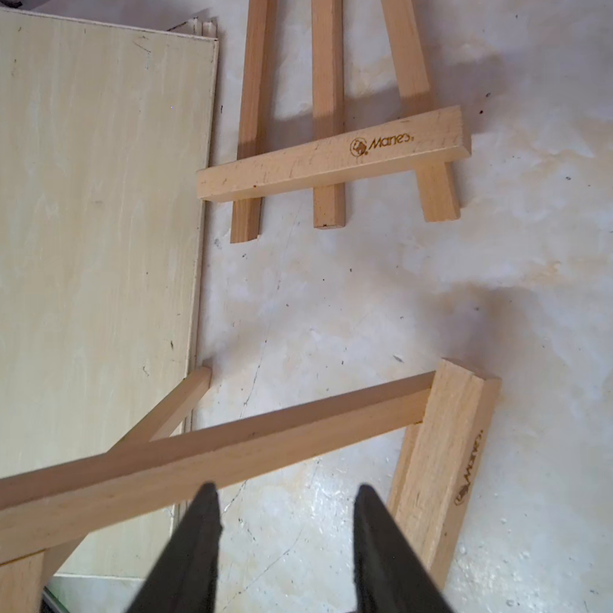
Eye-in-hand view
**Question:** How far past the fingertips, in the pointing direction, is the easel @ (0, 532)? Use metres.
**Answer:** Approx. 0.009 metres.

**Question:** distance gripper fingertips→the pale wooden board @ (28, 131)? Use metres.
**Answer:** Approx. 0.373 metres.

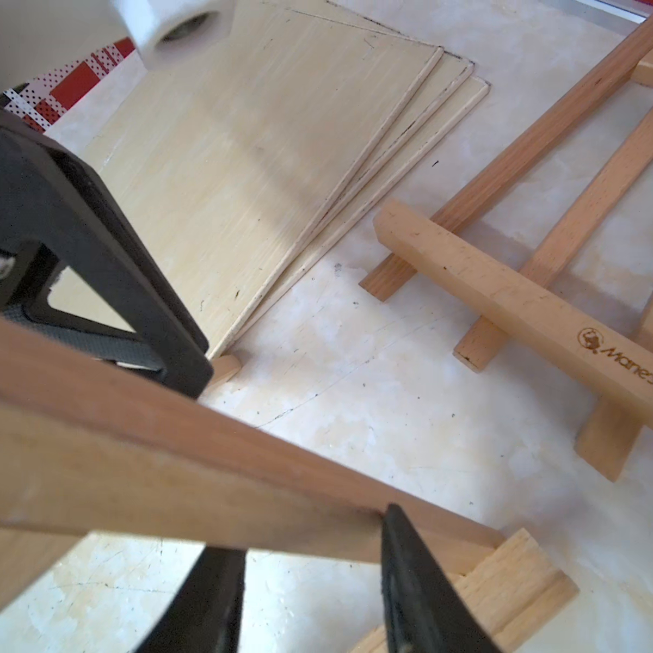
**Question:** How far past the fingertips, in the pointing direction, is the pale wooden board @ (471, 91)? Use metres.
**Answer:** Approx. 0.289 metres.

